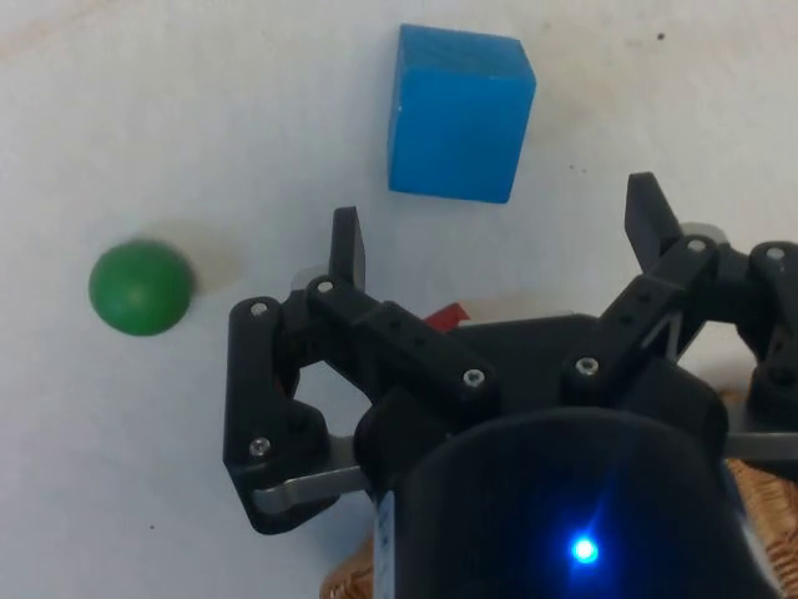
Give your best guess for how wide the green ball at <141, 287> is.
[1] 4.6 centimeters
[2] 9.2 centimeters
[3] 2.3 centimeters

[1] 4.6 centimeters

